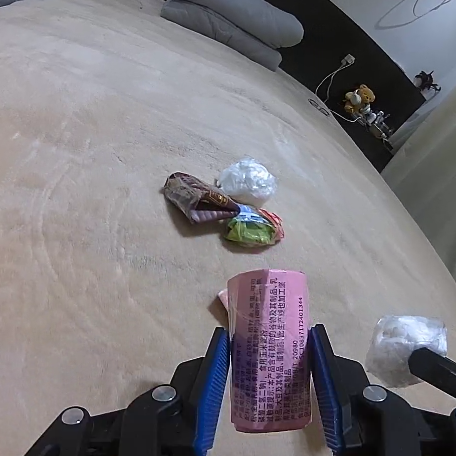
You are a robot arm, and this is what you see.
[request] Tell me how wide the pink wrapper is.
[reply] 2.8 cm.
[request] Which one is deeper in the image, the pink wrapper or the cream blanket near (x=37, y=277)?
1) the cream blanket
2) the pink wrapper
[reply] 1
